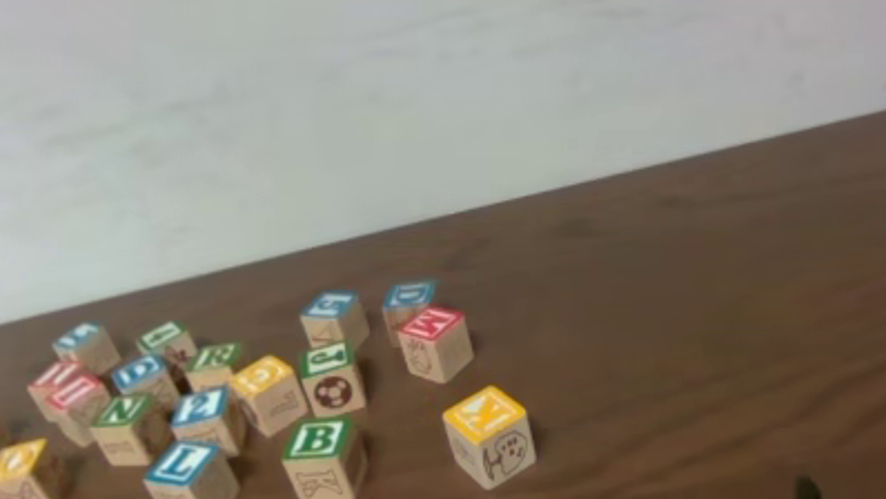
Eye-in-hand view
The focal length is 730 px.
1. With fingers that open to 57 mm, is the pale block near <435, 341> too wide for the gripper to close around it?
No.
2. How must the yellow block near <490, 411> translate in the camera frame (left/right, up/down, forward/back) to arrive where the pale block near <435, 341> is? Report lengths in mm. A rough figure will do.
left: 23, up: 30 and forward: 69
